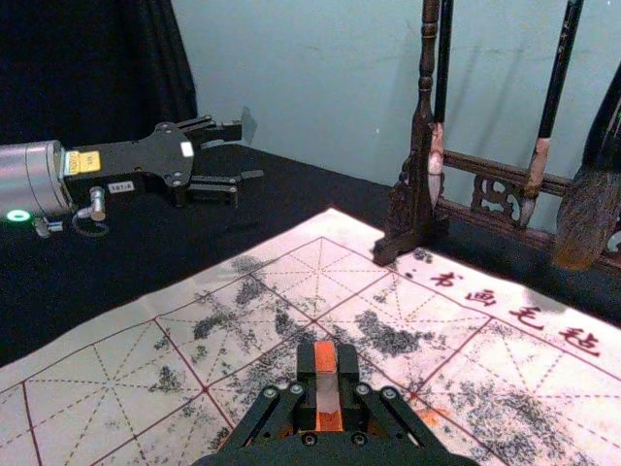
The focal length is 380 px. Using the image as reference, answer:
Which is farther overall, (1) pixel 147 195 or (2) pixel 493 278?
(1) pixel 147 195

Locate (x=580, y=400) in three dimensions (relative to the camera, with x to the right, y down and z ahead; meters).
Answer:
(0.165, 0.101, 0.228)

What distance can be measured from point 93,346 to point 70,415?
64 millimetres

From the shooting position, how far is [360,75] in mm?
516

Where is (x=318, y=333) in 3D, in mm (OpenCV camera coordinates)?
(8, 79, 301)

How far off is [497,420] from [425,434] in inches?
5.65

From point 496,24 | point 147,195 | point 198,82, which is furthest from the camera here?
point 198,82

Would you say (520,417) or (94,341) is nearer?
(520,417)

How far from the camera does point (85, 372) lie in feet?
0.93

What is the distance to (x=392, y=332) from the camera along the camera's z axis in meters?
0.30

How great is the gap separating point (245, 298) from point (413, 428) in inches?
9.85

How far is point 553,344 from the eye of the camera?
0.27 metres

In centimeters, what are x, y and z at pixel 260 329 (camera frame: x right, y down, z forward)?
(-3.9, 7.9, 31.2)

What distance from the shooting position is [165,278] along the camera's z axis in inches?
15.22

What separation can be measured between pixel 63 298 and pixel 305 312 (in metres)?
0.24

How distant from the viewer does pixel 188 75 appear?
845 mm

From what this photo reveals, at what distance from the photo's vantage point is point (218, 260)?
1.342ft

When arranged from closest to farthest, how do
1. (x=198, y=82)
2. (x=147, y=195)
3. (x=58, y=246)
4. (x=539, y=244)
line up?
1. (x=539, y=244)
2. (x=58, y=246)
3. (x=147, y=195)
4. (x=198, y=82)

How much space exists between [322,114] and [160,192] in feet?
1.19

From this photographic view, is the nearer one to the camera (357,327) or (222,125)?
(357,327)

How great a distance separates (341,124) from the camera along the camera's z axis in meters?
0.57

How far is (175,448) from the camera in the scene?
228mm

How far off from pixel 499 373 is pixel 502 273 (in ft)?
0.39
